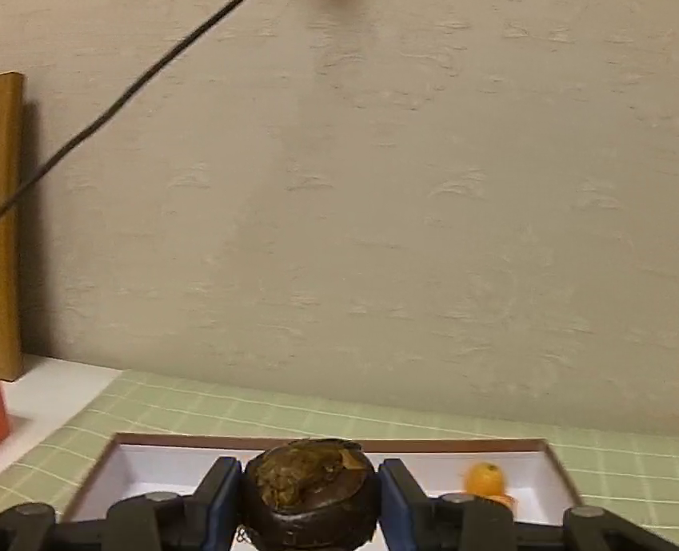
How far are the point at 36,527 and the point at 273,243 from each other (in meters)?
0.51

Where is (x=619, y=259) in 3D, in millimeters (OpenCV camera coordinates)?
(255, -18, 504)

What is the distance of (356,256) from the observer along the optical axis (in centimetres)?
56.4

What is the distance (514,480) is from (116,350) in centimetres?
46.4

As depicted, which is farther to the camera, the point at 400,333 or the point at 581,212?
the point at 400,333

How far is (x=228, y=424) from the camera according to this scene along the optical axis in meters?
0.52

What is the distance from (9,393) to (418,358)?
1.439 ft

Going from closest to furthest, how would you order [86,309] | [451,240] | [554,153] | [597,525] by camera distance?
1. [597,525]
2. [554,153]
3. [451,240]
4. [86,309]

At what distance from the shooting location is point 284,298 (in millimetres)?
592

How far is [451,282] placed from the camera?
548 millimetres

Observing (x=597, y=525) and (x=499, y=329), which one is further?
(x=499, y=329)

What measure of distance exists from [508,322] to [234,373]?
289 millimetres

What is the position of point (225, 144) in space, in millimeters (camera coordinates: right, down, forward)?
(-110, -129, 567)

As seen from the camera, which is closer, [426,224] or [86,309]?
[426,224]

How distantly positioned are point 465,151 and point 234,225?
0.768 feet

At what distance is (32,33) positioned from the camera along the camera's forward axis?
585mm

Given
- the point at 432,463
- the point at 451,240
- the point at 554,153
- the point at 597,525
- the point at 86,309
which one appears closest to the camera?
the point at 597,525

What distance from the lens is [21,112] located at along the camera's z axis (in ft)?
2.01

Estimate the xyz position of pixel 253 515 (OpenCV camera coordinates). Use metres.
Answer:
(-0.021, 0.058, 0.135)

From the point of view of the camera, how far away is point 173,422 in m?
0.52

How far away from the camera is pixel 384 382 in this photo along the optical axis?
0.59 m

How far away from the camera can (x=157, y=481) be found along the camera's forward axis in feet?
1.41

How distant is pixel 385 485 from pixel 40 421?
19.81 inches
